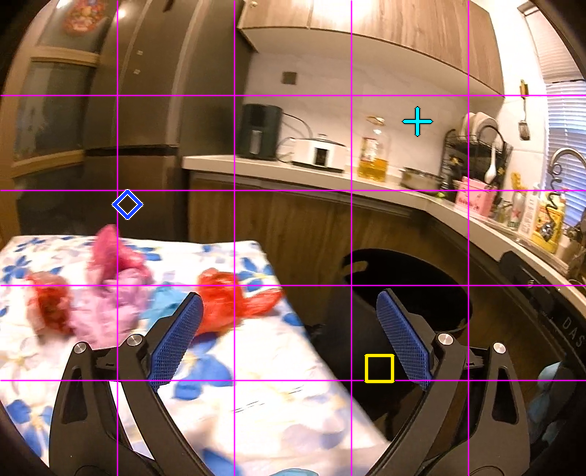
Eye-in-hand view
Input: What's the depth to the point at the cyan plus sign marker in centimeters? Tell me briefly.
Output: Maybe 109.1 cm.
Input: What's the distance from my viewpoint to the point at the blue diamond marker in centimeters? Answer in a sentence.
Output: The point at the blue diamond marker sits about 79.0 cm away.
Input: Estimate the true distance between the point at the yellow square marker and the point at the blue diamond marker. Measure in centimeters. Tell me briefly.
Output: Straight line: 104.6 cm.
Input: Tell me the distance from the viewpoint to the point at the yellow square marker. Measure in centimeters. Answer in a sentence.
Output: It's about 21.7 cm away.
